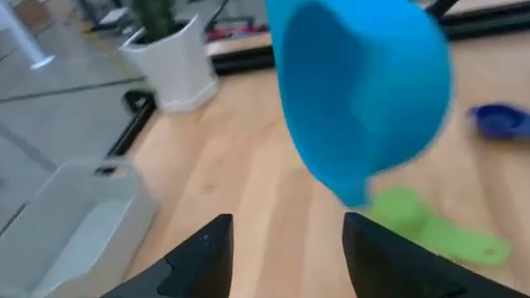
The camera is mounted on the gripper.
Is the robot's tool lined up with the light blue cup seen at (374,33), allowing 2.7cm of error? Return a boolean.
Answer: False
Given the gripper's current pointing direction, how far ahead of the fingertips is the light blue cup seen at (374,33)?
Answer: 0.6cm.
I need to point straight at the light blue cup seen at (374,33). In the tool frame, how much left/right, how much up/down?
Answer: Right 2.3cm, up 6.0cm.
